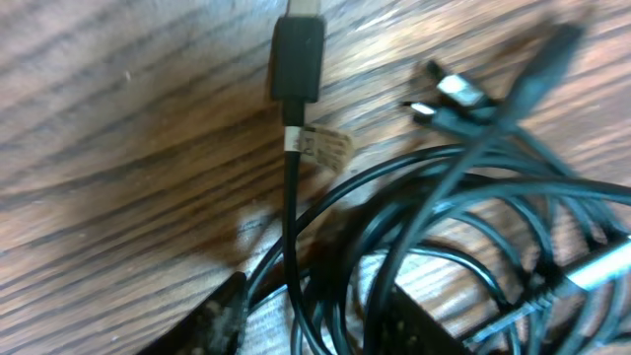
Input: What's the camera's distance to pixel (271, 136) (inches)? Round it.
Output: 4
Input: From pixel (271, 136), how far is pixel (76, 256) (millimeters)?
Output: 68
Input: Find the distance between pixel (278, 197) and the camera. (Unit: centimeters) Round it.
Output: 10
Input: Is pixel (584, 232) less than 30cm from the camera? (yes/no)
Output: Yes
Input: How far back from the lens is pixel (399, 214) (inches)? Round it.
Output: 4
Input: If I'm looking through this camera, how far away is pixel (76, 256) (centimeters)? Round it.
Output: 9
